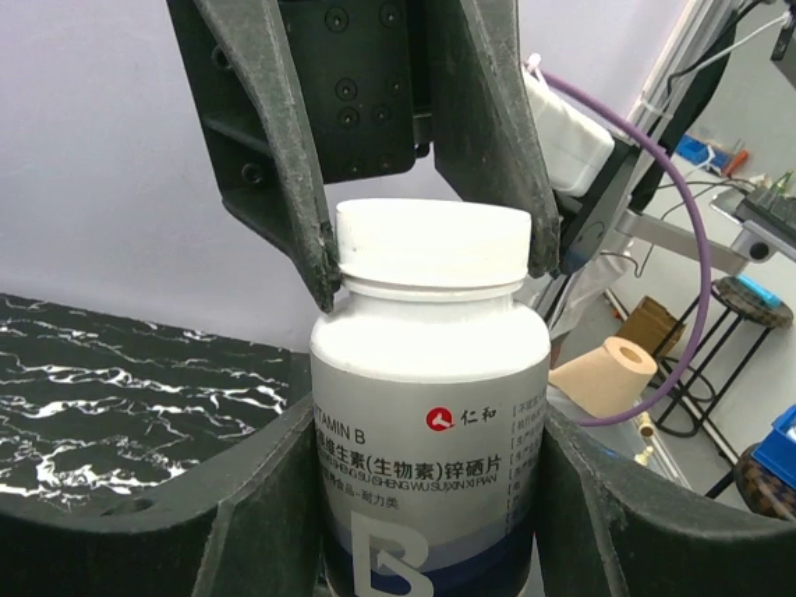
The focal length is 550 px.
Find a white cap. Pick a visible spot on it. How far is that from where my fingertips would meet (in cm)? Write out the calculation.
Where the fingertips would meet: pixel (428, 406), depth ≈ 14.9 cm
White cap: pixel (410, 243), depth ≈ 9.3 cm
Forward = object depth - fingertip depth = 9.3 - 14.9 = -5.6 cm
Right of the fingertips ≈ -0.2 cm
Down from the fingertips ≈ -3.4 cm
Straight-line distance = sqrt(forward^2 + right^2 + down^2) = sqrt((-5.6)^2 + (-0.2)^2 + (-3.4)^2) = 6.6 cm
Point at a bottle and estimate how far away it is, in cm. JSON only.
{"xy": [428, 361], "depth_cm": 9.5}
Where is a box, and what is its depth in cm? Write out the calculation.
Position in the image: (648, 324)
Opposite edges: (630, 313), (676, 345)
Span in pixels = sqrt((676 - 630)^2 + (345 - 313)^2) = 56 px
True span ≈ 28.9 cm
Depth = focal length * true span / span in pixels = 550 * 28.9 / 56 = 283.8 cm
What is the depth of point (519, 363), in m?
0.100
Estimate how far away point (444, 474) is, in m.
0.100
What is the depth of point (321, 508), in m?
0.123
